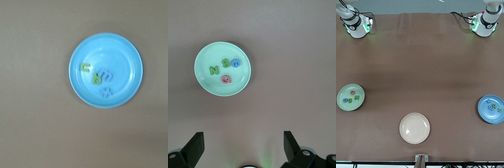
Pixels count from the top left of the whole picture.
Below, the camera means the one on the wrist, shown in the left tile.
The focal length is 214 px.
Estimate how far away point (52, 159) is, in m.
0.65
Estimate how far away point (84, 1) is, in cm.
57.8
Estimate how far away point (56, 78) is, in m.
0.61
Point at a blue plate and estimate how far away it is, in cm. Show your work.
Pixel: (125, 59)
Opposite edges: (106, 33), (106, 108)
Size in the image = 108 - 33 = 75 px
True size ≈ 20.2 cm
Depth = focal length * true size / size in the image = 214 * 20.2 / 75 = 57.6 cm
